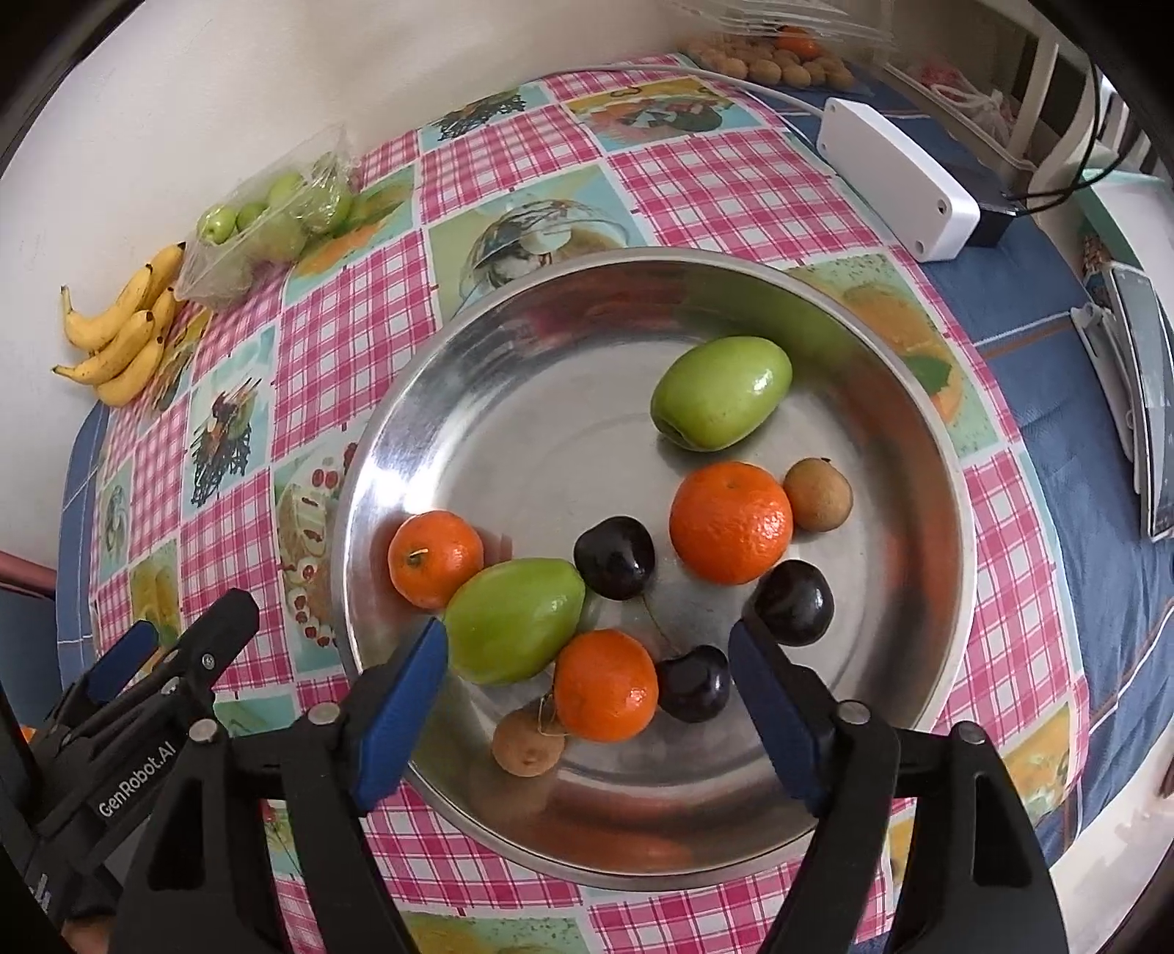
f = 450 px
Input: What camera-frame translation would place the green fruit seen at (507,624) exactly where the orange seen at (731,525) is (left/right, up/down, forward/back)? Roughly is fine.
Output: Right: 7 centimeters, up: 3 centimeters, back: 1 centimeter.
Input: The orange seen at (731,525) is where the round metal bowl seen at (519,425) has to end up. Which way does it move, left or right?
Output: Right.
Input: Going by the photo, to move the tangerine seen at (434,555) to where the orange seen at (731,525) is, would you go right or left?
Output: Right.
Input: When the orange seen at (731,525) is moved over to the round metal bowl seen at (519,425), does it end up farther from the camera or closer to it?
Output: Farther.
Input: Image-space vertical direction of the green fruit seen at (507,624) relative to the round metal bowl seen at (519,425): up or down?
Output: Down.
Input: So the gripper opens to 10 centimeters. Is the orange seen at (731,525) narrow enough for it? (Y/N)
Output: Y.
